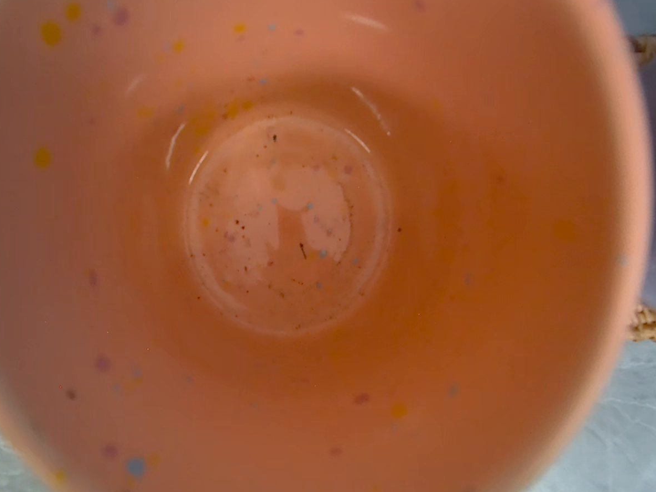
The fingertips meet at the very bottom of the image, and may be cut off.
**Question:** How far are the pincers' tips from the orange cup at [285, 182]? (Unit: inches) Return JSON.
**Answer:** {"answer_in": 3.2}

